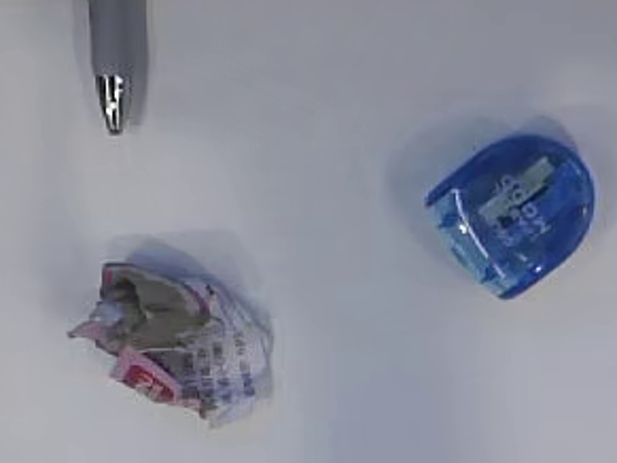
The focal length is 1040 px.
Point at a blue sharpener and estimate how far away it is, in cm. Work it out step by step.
Location: (514, 211)
Edges: (454, 256), (580, 162)
Apparent size = √((580 − 454)² + (256 − 162)²) = 157 px
Physical size ≈ 4.0 cm
Distance from the camera = focal length × physical size / apparent size = 1040 × 4.0 / 157 = 26.5 cm
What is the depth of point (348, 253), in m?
0.295
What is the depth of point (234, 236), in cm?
30.1
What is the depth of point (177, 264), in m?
0.306
